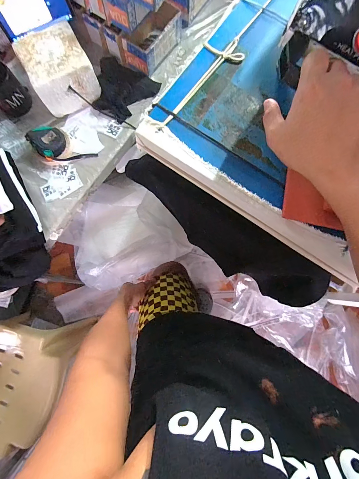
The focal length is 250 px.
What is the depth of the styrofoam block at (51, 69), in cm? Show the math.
Endpoints: (39, 31), (79, 109)
True size ≈ 21.5 cm
Size in the image = √((79 − 39)² + (109 − 31)²) = 88 px
Depth = focal length × true size ÷ size in the image = 250 × 21.5 ÷ 88 = 61.1 cm
